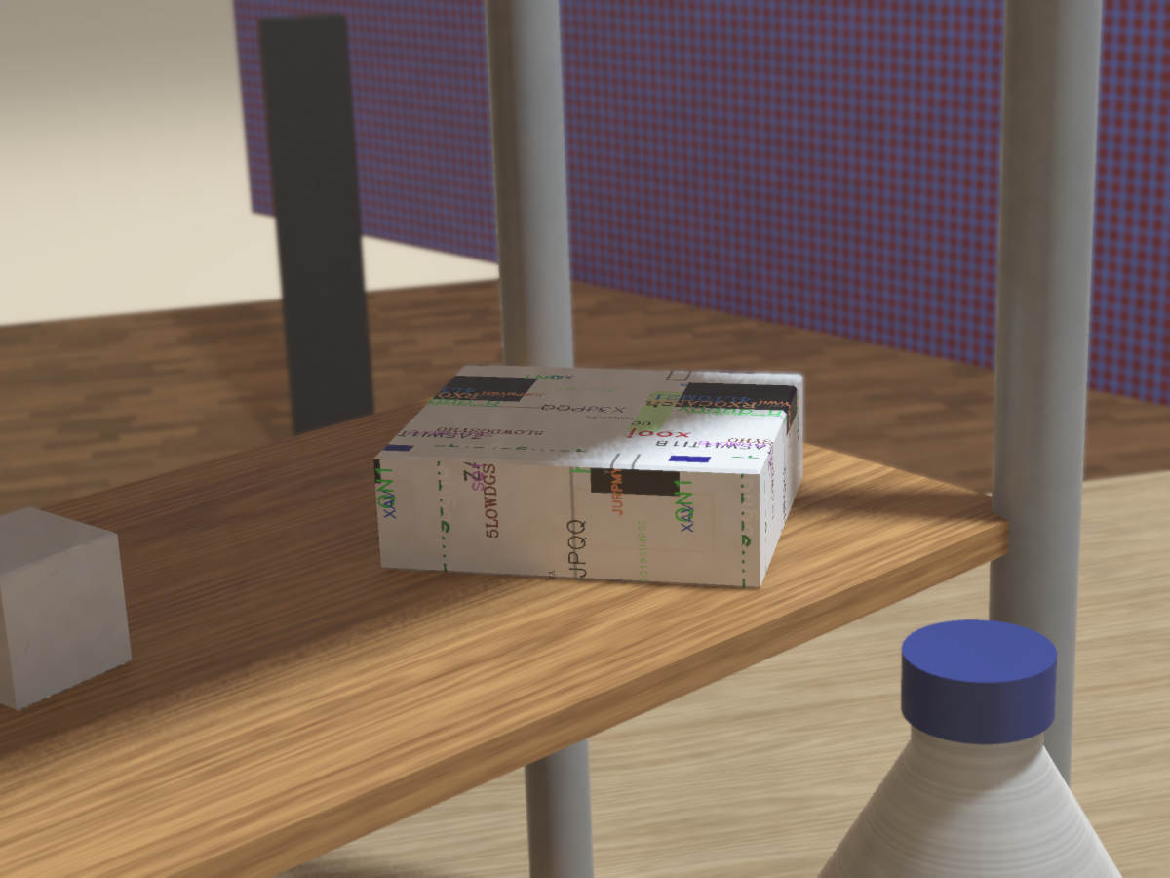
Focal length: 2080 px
Q: ok so the box at pixel (595, 475) and the spot at (1100, 351), which one is further away from the camera in this shot
A: The spot at (1100, 351).
Q: ok so the spot at (863, 587) and the spot at (144, 777), which one is further away from the camera in this shot
A: The spot at (863, 587).
Q: ok so the spot at (711, 4) and the spot at (849, 502), which one is further away from the camera in this shot
A: The spot at (711, 4).
Q: ok so the spot at (490, 436) and the spot at (598, 70), which one is further away from the camera in this shot
A: The spot at (598, 70).
Q: Please determine how far apart the box at pixel (595, 475) and the spot at (1100, 351) are.
A: Approx. 372.7 cm.
